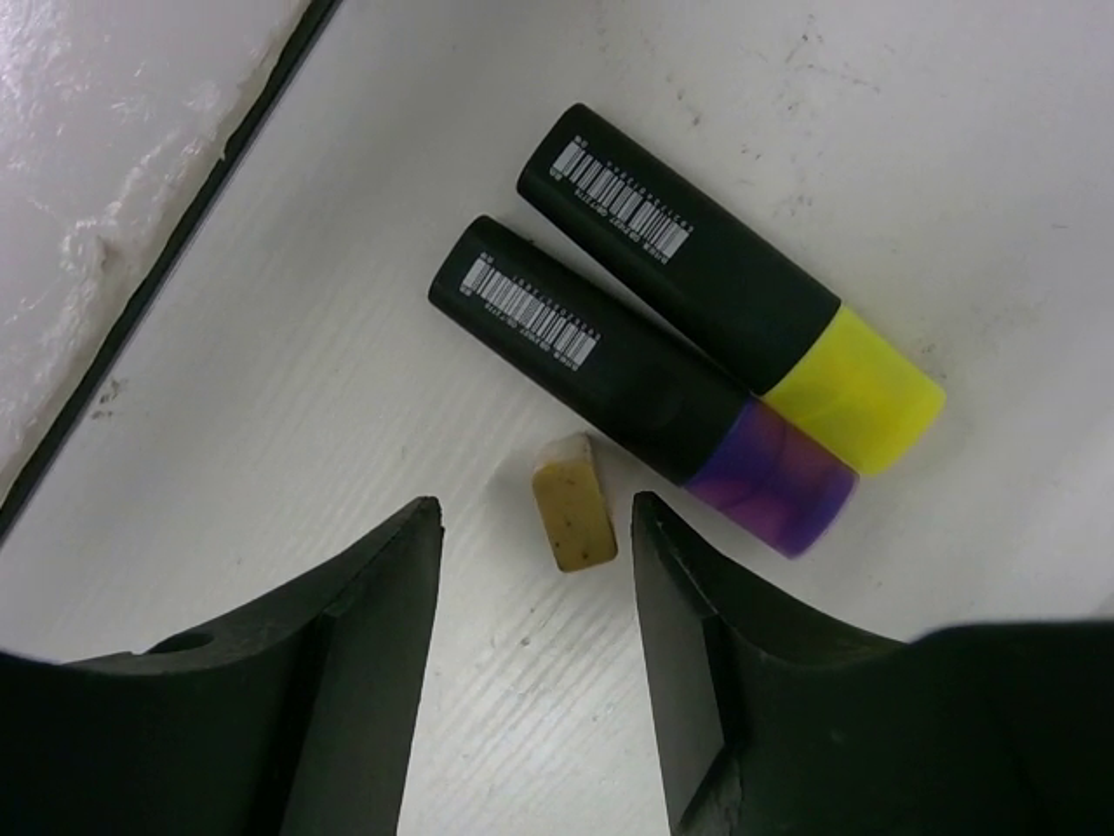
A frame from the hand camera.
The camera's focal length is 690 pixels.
Prompt: Trimming one side off the image so that the yellow cap at 853,392 stays in, which side goes, the left or right?
Response: Left

Prompt: Taking min over x of the image's centre point and the yellow cap at 853,392, which would be picked, the object or the centre?
Response: The centre

Prompt: Which side of the photo is the purple cap at 768,478 not on, left or right?
Response: Left

